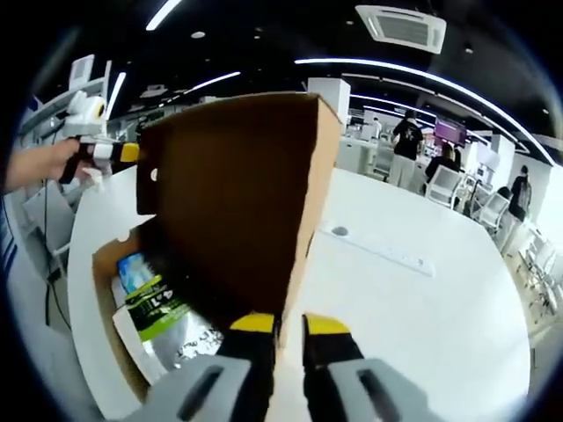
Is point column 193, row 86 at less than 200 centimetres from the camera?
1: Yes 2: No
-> 2: No
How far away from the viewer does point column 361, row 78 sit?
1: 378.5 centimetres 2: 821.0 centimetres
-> 1: 378.5 centimetres
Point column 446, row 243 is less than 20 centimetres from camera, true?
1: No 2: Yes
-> 1: No
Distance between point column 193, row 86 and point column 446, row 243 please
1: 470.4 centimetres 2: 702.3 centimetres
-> 2: 702.3 centimetres
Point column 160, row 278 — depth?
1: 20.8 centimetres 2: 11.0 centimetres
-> 1: 20.8 centimetres
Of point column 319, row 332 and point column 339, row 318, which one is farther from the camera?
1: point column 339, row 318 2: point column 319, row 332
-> 1: point column 339, row 318
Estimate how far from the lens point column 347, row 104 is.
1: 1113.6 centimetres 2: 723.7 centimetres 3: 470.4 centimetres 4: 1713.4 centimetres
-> 3: 470.4 centimetres
